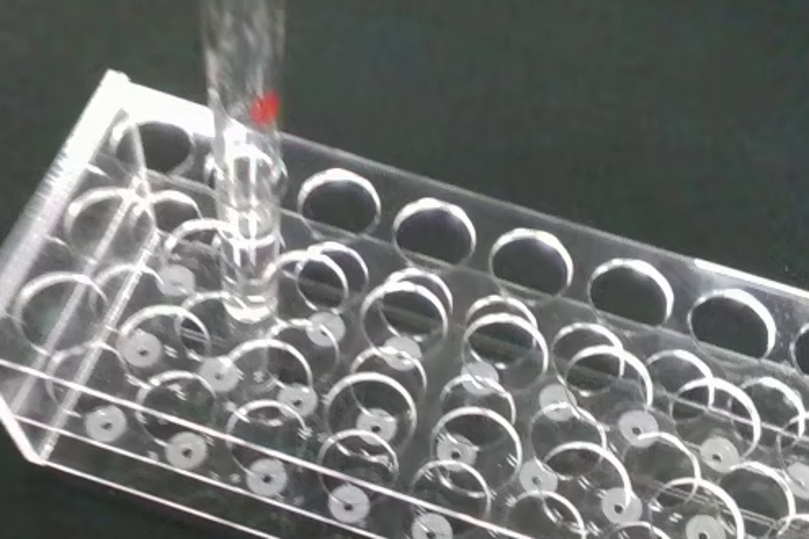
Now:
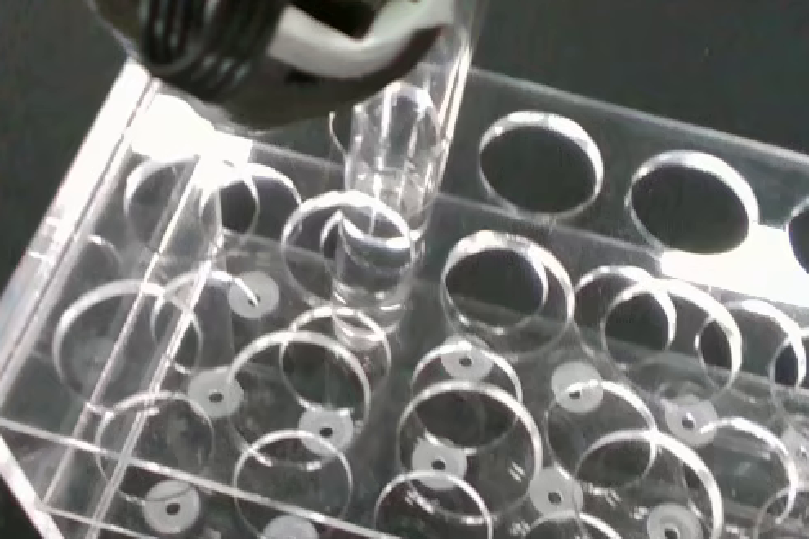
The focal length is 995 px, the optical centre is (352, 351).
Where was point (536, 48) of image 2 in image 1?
[411, 97]
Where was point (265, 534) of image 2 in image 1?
[169, 443]
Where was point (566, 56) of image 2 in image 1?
[433, 105]
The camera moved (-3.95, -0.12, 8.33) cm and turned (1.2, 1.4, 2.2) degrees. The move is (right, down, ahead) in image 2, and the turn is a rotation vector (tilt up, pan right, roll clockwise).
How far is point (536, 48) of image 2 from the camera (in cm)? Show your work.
In image 1: (411, 97)
Lens distortion: small
Without the rotation = (411, 97) rotated by (-1.2, -1.4, -2.2) degrees = (377, 118)
Shift in x = 377 − 536 = -159 px
Pixels from centre = 377 − 352 = 25 px
Depth = (focal length × move right − pixels from centre × move ahead) ÷ shift = (995 × (-3.95) − 25 × 8.33) ÷ (-159) = (-3930.25 − 208.25) ÷ (-159) = -4138.5 ÷ (-159) = 26.0 cm
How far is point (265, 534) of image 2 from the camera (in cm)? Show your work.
In image 1: (169, 443)
Lens distortion: small
Without the rotation = (169, 443) rotated by (-1.2, -1.4, -2.2) degrees = (147, 472)
Shift in x = 147 − 265 = -118 px
Pixels from centre = 147 − 352 = -205 px
Depth = (focal length × move right − pixels from centre × move ahead) ÷ shift = (995 × (-3.95) − (-205) × 8.33) ÷ (-118) = (-3930.25 − (-1707.65)) ÷ (-118) = -2222.6 ÷ (-118) = 18.8 cm
